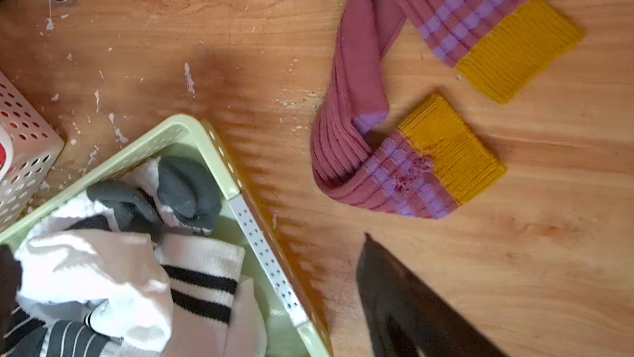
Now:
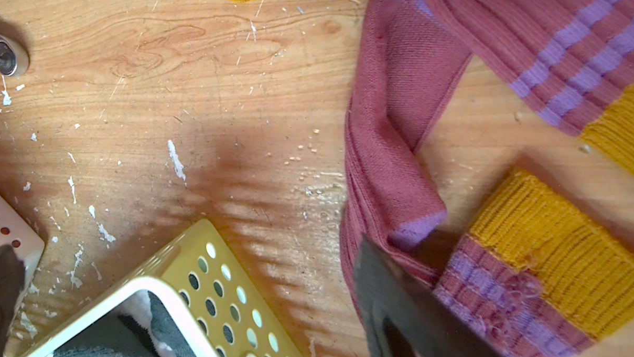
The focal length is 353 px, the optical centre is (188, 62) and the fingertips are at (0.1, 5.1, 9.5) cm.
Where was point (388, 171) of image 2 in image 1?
[360, 79]
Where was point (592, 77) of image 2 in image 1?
[463, 31]
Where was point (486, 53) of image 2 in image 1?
[406, 6]
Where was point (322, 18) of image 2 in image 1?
out of view
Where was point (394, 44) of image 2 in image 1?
out of view
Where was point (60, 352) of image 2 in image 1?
[92, 189]
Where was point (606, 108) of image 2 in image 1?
[470, 50]
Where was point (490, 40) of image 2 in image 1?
out of view
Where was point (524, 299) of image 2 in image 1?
[422, 172]
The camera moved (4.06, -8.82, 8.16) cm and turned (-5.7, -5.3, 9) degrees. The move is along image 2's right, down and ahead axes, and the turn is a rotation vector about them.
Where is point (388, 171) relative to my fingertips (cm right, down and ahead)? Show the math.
Same point in image 1: (360, 79)
Lens distortion: small
With the camera's turn undone = (360, 79) rotated by (5.7, 5.3, -9) degrees = (401, 13)
Parallax in y = 13 − 171 = -158 px
Pixels from centre = 13 − 62 = -49 px
Depth = (focal length × move down − pixels from centre × move ahead) / parallax = (353 × (-8.82) − (-49) × 8.16) / (-158) = (-3113.46 − (-399.84)) / (-158) = -2713.62 / (-158) = 17.2 cm
Right of the camera ≈ 9.8 cm
Down from the camera ≈ 5.0 cm
From the fingertips = (right, down, depth) − fingertips = (9.8, 5.0, 17.2) − (0.1, 5.1, 9.5) = (9.7, -0.1, 7.7) cm
If I closed now, would that point be between the fingertips? no
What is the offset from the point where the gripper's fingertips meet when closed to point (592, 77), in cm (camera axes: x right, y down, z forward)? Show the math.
Same point in image 1: (463, 31)
Lens distortion: small
With the camera's turn undone = (463, 31) rotated by (5.7, 5.3, -9) degrees = (514, -59)
Parallax in y = -59 − 77 = -136 px
Pixels from centre = -59 − 62 = -121 px
Depth = (focal length × move down − pixels from centre × move ahead) / parallax = (353 × (-8.82) − (-121) × 8.16) / (-136) = (-3113.46 − (-987.36)) / (-136) = -2126.1 / (-136) = 15.6 cm
Right of the camera = (x − centre x) × depth / focal length = (592 − 188) × 15.6 / 353 = 17.9 cm
Down from the camera = (y − centre y) × depth / focal length = (77 − 62) × 15.6 / 353 = 0.7 cm
From the fingertips = (right, down, depth) − fingertips = (17.9, 0.7, 15.6) − (0.1, 5.1, 9.5) = (17.8, -4.4, 6.1) cm
If I closed now, would that point be between the fingertips? no
